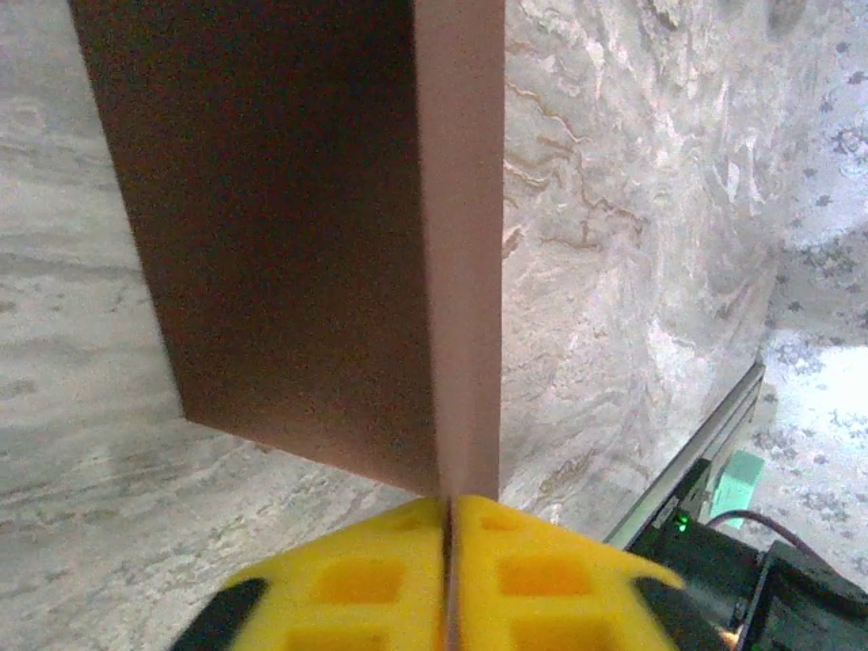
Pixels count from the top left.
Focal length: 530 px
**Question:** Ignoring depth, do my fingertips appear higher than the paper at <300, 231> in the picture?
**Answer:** No.

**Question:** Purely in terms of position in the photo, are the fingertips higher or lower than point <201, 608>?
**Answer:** The fingertips are higher in the photo.

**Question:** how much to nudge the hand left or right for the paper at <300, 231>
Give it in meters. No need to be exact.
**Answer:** For the paper at <300, 231>: 0.02 m to the left.

